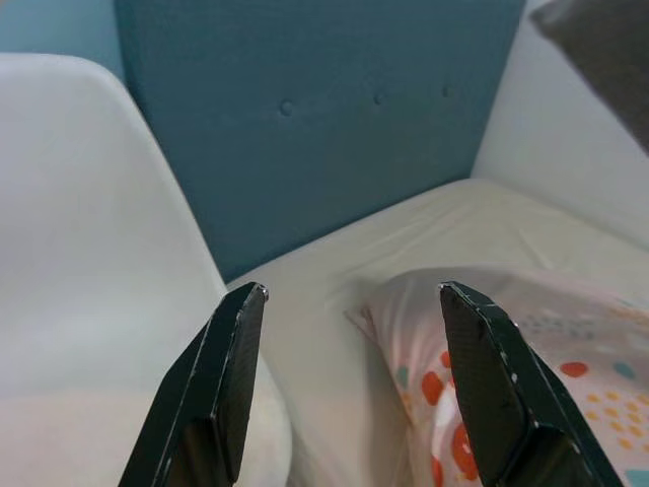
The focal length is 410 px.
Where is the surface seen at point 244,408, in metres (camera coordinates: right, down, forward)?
(-0.017, 0.035, 0.087)

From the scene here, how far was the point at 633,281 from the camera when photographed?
78.0 centimetres

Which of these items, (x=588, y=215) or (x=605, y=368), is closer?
(x=605, y=368)

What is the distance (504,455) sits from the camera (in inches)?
2.91

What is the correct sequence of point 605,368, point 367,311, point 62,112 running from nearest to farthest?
1. point 605,368
2. point 62,112
3. point 367,311

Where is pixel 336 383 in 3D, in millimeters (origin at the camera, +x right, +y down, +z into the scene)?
(13, 199, 580)

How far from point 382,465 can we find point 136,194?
46.4 cm

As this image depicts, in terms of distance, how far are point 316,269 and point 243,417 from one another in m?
0.709

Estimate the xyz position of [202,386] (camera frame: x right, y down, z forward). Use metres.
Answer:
(-0.021, 0.025, 0.071)

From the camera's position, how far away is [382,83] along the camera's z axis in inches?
30.22

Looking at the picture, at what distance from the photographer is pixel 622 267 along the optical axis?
0.806m

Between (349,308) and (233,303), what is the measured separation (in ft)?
2.078

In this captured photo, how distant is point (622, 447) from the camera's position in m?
0.257

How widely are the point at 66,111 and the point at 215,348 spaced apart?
1.716ft

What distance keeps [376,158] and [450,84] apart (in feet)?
0.751

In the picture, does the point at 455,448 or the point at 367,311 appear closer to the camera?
the point at 455,448

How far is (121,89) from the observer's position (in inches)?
19.93

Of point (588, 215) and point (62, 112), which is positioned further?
point (588, 215)

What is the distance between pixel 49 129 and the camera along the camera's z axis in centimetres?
48.1

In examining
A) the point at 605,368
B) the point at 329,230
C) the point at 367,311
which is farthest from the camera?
the point at 329,230

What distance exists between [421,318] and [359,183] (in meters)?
0.428

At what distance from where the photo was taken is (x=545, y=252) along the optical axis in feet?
2.723

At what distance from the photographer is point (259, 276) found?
77.8cm
